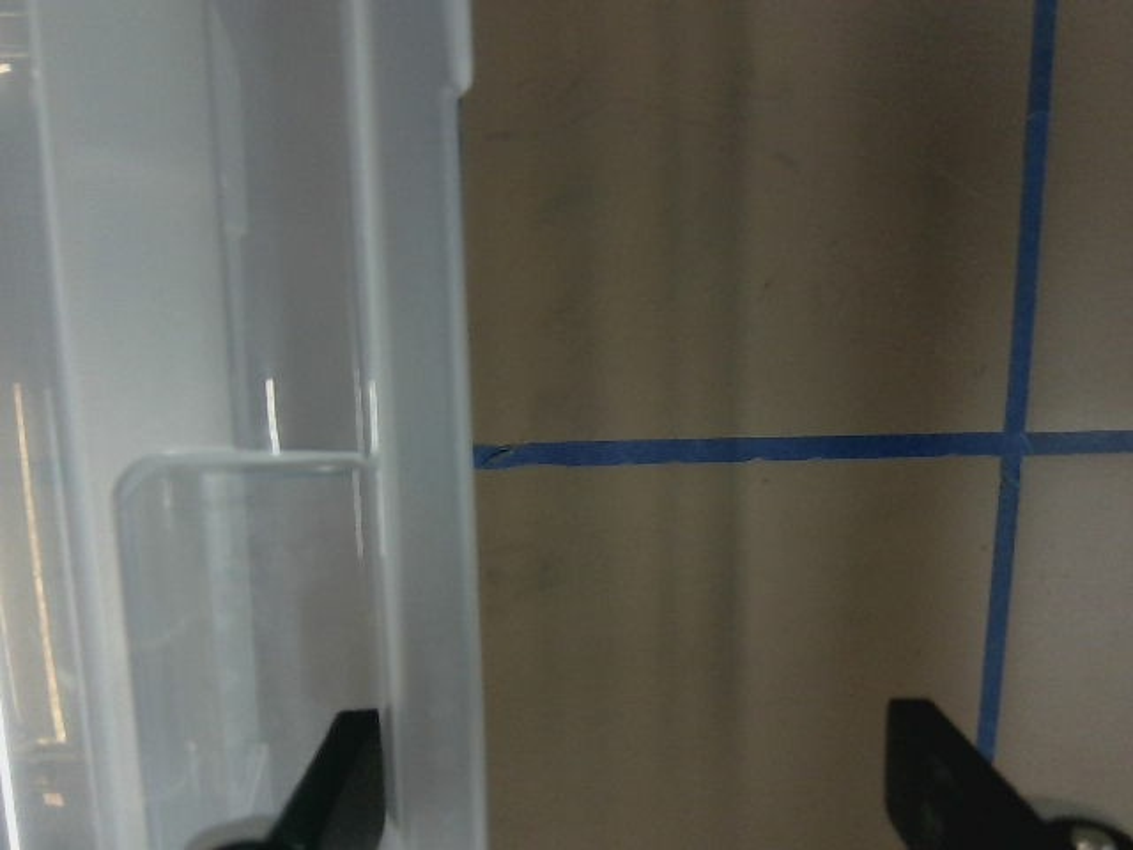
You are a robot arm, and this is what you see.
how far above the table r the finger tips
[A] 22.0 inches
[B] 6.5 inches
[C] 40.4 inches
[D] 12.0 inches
B
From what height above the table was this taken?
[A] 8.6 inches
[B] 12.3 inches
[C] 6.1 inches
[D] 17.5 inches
B
